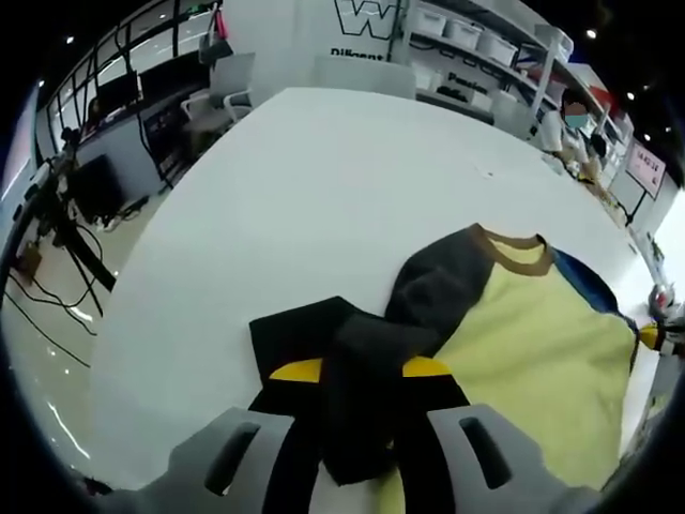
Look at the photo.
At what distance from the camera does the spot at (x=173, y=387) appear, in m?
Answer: 0.098m
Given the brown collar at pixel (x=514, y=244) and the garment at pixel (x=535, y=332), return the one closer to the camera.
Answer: the garment
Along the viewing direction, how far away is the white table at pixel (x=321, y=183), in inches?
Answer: 9.6in
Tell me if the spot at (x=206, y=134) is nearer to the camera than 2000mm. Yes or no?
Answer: yes
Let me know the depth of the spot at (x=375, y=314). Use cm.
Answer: 15.2cm
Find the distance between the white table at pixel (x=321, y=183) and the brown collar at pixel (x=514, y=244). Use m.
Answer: 0.233m
